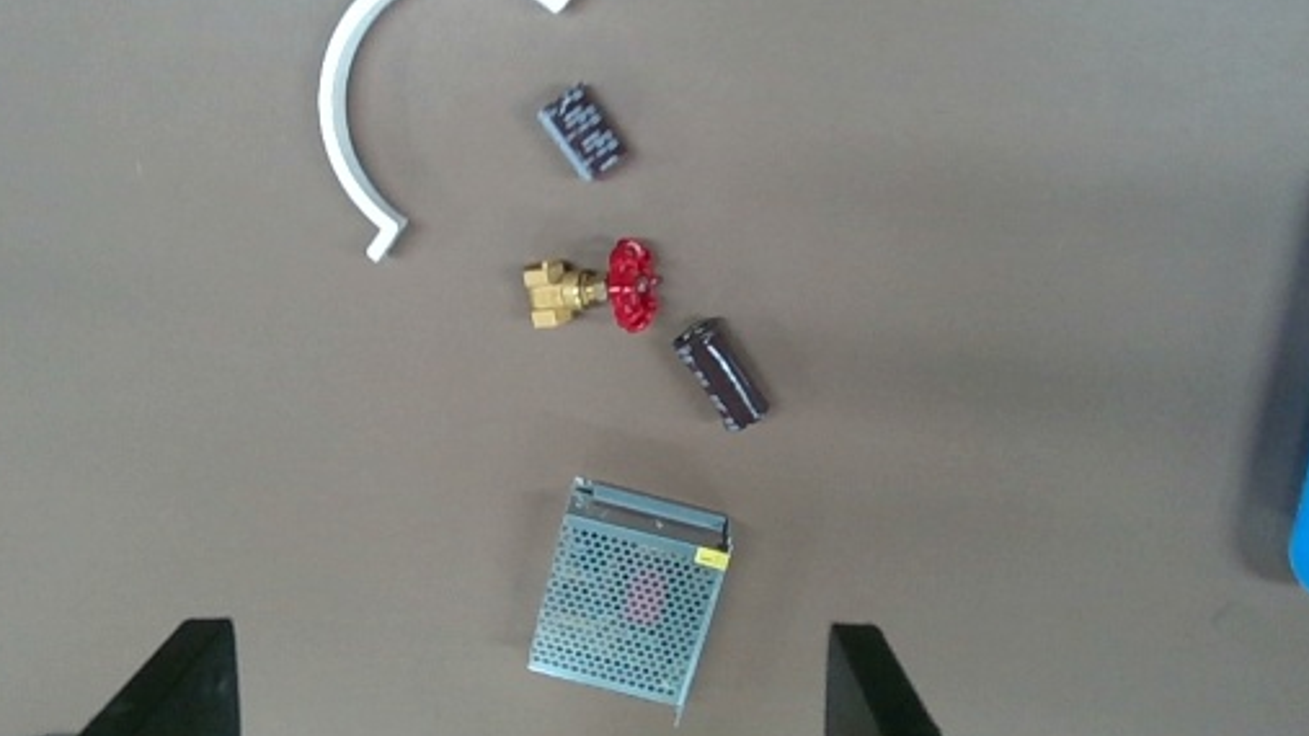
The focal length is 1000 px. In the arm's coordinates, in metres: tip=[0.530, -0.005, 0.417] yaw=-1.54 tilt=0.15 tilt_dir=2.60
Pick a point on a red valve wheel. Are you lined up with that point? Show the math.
Red valve wheel: at (633, 303)
Spot straight below the gripper: (634, 261)
Gap right in the image ≈ -0.001 m
Gap up in the image ≈ -0.022 m
Image right, in the arm's axes = (cos(yaw), sin(yaw)) = (cos(-1.54), sin(-1.54)) = (0.031, -1.000)
Image up, in the arm's axes = (-sin(yaw), cos(yaw)) = (1.000, 0.031)
Move = gap right * image right + gap up * image up = -0.001 * (0.031, -1.000) + (-0.022) * (1.000, 0.031) = (-0.022, 0.000) m
Target = tip + move = (0.530, -0.005) + (-0.022, 0.000) = (0.508, -0.005) m
Distance to move = sqrt((-0.022)^2 + 0.000^2) = 0.022 m
Lined up (within 0.02 m)? 0.022 >= 0.02, so no
